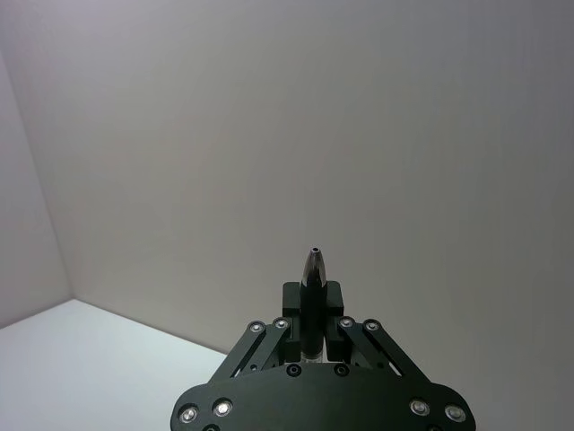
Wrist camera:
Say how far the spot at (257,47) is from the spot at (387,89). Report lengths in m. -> The spot at (257,47) and the spot at (387,89) sit about 0.148 meters from each other.
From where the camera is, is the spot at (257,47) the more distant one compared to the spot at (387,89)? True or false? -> True
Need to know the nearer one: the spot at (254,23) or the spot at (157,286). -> Between the spot at (254,23) and the spot at (157,286), the one that comes first in depth is the spot at (254,23).
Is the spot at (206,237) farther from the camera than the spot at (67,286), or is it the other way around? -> Between the spot at (206,237) and the spot at (67,286), the object deeper in the scene is the spot at (67,286).
